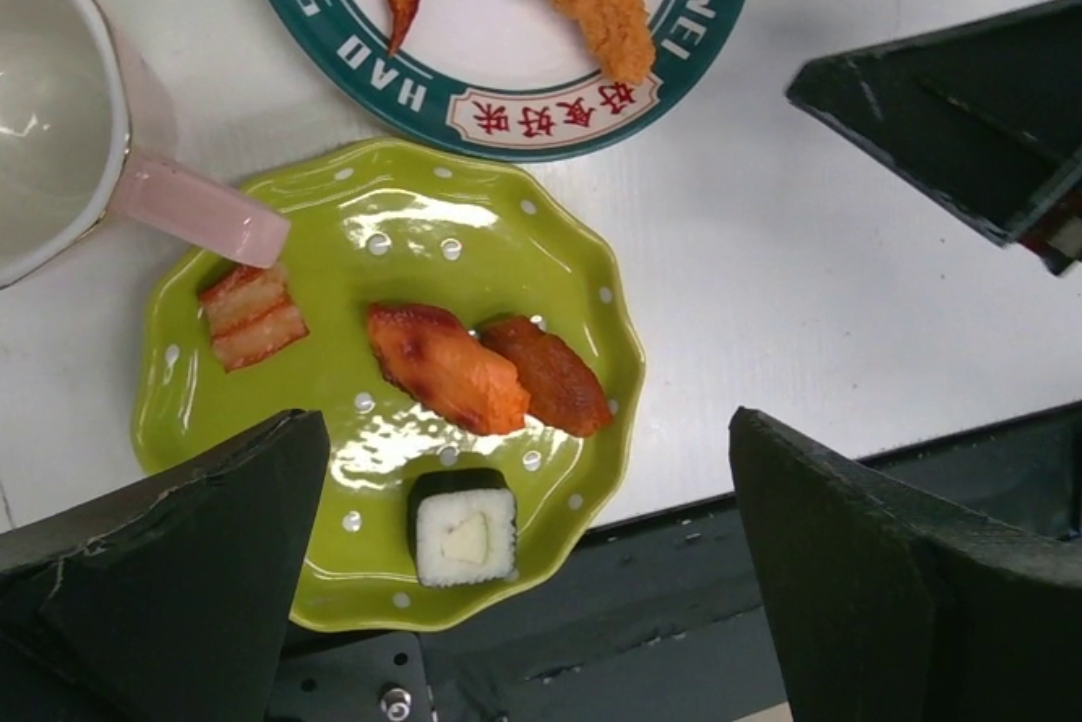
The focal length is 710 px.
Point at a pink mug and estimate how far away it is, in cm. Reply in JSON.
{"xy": [8, 137], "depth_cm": 22.7}
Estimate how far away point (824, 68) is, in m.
0.213
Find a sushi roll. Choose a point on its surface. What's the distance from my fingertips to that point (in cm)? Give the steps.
Where the fingertips would meet: at (524, 427), depth ≈ 14.9 cm
Sushi roll: at (463, 503), depth ≈ 27.7 cm
Ahead = object depth - fingertip depth = 27.7 - 14.9 = 12.8 cm
Right of the fingertips ≈ -2.5 cm
Down from the fingertips ≈ 4.6 cm
Straight-line distance = √(ahead² + right² + down²) = √(12.8² + (-2.5)² + 4.6²) = 13.8 cm
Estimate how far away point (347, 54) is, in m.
0.246
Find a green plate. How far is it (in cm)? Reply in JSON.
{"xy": [433, 227], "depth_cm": 27.7}
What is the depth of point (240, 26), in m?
0.250
